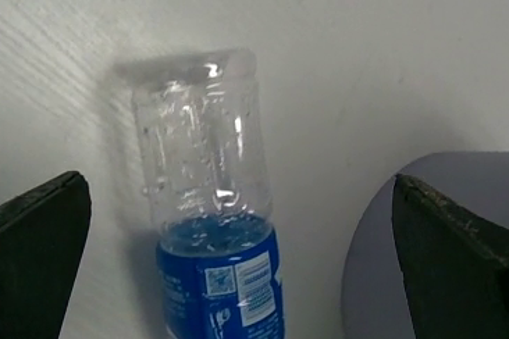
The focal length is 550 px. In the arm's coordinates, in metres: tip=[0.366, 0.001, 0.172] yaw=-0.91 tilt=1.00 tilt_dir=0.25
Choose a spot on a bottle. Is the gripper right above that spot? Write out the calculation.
Bottle: pixel (195, 104)
Going straight down, the gripper lands at: (92, 156)
Error right in the picture ≈ 0.058 m
Error up in the picture ≈ 0.028 m
Picture right, in the arm's axes = (cos(yaw), sin(yaw)) = (cos(-0.91), sin(-0.91)) = (0.614, -0.790)
Picture up, in the arm's axes = (-sin(yaw), cos(yaw)) = (0.790, 0.614)
Move = error right · picture right + error up · picture up = 0.058 · (0.614, -0.790) + 0.028 · (0.790, 0.614) = (0.058, -0.029) m
New position = tip + move = (0.366, 0.001) + (0.058, -0.029) = (0.424, -0.028) m
Length of the move = √(0.058² + (-0.029)²) = 0.065 m
Lined up (within 0.02 m)? 0.065 ≥ 0.02, so no
